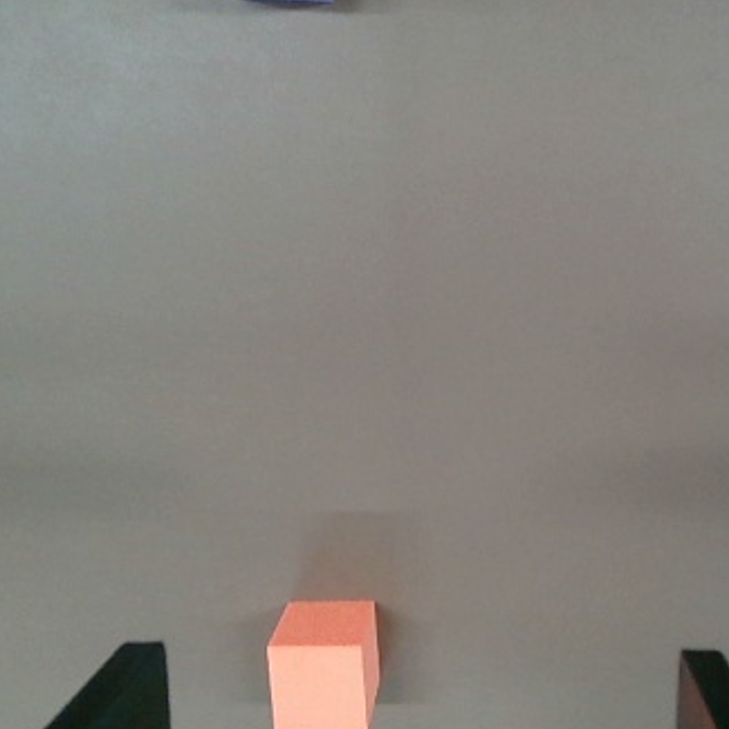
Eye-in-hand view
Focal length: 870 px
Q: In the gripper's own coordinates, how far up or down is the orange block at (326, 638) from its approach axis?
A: Down 0.169 meters.
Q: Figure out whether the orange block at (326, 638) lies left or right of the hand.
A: Left.
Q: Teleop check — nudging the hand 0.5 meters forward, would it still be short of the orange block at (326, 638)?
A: No.
